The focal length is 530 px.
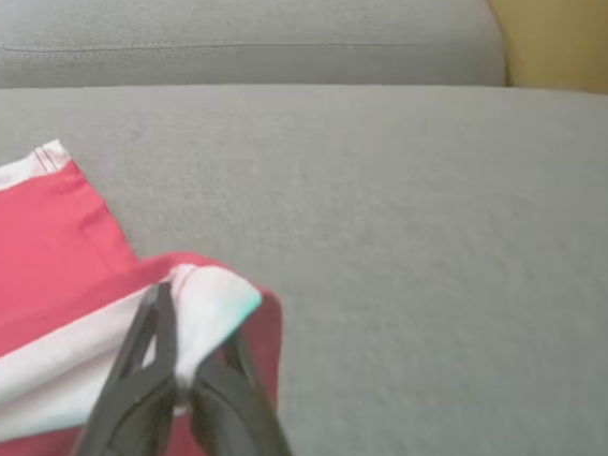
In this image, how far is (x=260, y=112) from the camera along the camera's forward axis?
36.8 cm

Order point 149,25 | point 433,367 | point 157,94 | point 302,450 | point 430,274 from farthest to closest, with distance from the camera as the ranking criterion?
point 149,25 > point 157,94 > point 430,274 > point 433,367 > point 302,450

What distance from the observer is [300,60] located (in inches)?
20.83

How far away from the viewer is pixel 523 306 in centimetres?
27.1

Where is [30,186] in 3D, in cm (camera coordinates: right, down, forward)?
(-15.2, -2.5, 27.4)

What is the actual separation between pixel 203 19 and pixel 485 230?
0.354 meters

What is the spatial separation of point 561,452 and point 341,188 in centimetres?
16.0

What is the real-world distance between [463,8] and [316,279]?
0.436m

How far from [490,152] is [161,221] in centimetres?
20.7

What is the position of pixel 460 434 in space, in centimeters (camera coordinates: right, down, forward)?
(6.0, 8.1, 22.1)

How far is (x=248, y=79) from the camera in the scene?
528 mm

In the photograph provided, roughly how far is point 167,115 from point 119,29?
0.212 meters

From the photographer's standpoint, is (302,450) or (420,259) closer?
(302,450)

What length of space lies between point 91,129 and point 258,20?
0.256 meters

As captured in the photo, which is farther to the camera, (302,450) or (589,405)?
(589,405)

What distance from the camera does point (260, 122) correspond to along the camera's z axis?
355 millimetres

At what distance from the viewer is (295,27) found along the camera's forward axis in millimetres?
529

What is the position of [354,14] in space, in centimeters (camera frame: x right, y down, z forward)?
(4.5, -20.6, 54.4)

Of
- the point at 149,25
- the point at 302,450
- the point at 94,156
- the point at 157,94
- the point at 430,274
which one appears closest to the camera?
the point at 302,450

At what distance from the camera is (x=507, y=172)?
345 mm

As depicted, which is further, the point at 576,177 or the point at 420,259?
the point at 576,177

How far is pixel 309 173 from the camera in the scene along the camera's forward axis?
1.047 feet

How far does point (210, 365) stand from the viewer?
8.0 centimetres
